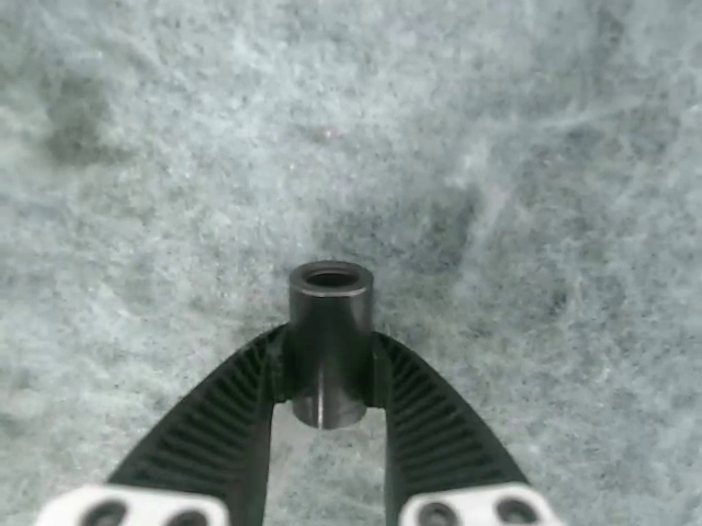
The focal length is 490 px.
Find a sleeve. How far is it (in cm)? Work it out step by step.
Location: (329, 307)
Endpoints: (331, 261), (331, 429)
Apparent span = 429 - 261 = 168 px
Real span ≈ 3.9 cm
Distance from the camera = focal length * real span / apparent span = 490 * 3.9 / 168 = 11.4 cm
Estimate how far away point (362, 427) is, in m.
0.139
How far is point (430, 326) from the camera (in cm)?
13.4
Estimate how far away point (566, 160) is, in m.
0.127
